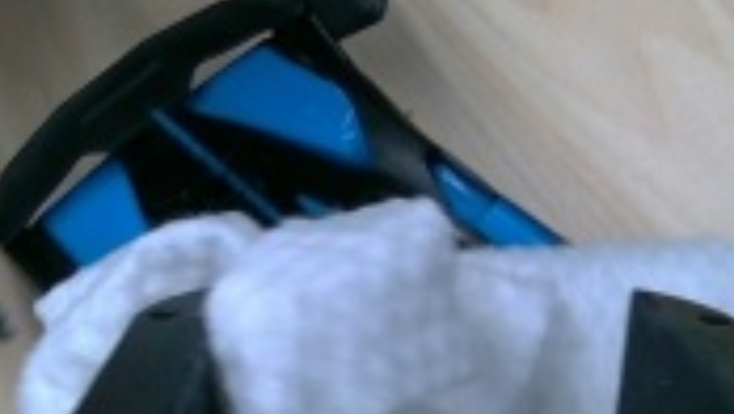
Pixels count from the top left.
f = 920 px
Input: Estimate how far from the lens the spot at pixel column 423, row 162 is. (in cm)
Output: roughly 15.3cm
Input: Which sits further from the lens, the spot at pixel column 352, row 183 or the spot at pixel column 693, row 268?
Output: the spot at pixel column 352, row 183
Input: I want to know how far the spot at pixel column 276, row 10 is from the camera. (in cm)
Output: roughly 16.5cm
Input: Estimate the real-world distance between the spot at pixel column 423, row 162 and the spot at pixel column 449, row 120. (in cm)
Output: roughly 3.9cm
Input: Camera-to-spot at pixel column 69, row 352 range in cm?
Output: roughly 9.1cm
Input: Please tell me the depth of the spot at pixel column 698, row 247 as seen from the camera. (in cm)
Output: roughly 11.2cm
